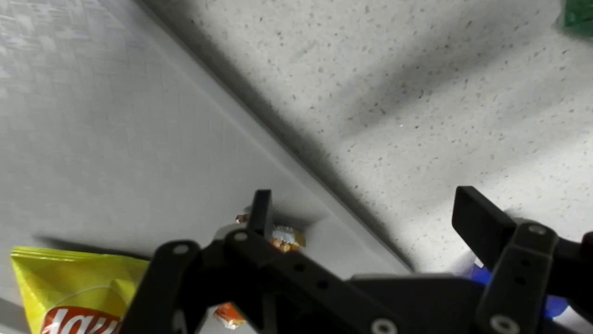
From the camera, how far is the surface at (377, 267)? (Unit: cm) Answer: 29.7 cm
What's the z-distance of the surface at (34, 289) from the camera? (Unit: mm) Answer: 224 mm
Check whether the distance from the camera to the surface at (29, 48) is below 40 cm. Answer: Yes
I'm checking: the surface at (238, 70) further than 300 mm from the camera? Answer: No
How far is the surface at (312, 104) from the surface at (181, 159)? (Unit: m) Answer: 0.092 m
